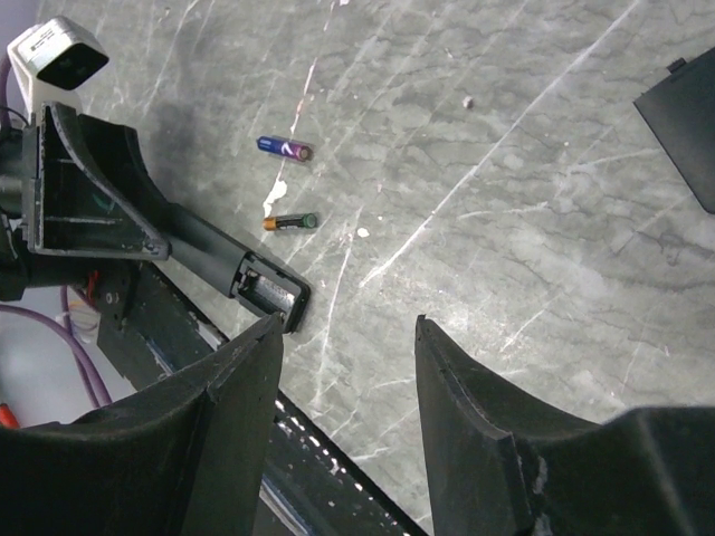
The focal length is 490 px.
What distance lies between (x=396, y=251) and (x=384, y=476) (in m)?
0.136

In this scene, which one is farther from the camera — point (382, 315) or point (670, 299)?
point (382, 315)

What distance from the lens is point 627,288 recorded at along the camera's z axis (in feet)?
0.673

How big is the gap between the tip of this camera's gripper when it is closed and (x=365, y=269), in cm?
14.6

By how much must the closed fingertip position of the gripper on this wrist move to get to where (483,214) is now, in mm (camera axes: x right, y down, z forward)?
(67, -45, 96)

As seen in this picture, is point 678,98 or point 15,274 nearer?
point 678,98

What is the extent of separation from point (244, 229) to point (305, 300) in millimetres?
82

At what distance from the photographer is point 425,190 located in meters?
0.265

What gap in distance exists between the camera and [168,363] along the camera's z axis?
1.438 ft

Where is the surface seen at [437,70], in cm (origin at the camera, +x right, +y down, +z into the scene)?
(4.3, -10.5, 25.7)

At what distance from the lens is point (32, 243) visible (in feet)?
1.046

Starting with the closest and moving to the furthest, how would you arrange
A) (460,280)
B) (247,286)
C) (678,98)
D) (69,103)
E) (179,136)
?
(678,98) < (460,280) < (247,286) < (69,103) < (179,136)

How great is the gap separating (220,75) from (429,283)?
239mm

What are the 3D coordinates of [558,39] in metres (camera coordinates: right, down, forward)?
(0.091, -0.104, 0.217)

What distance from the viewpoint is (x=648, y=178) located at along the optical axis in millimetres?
198

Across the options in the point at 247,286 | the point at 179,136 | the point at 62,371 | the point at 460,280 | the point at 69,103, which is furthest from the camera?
the point at 62,371

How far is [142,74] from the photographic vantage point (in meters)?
0.447

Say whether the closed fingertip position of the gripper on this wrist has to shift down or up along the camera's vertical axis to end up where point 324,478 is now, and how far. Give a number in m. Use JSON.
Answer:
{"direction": "down", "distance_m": 0.123}

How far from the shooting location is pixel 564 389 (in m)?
0.224

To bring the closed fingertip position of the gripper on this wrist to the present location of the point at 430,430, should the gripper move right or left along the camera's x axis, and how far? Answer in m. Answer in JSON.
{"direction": "right", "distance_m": 0.019}

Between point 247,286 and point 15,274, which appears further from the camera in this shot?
point 15,274

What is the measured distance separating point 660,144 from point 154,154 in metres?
0.398

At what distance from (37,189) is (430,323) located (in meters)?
0.299

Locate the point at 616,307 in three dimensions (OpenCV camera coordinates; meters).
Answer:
(0.112, 0.017, 0.208)

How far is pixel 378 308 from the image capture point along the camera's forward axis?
290 mm

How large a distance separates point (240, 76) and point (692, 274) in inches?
12.30

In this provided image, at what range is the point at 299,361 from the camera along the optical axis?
0.335 metres
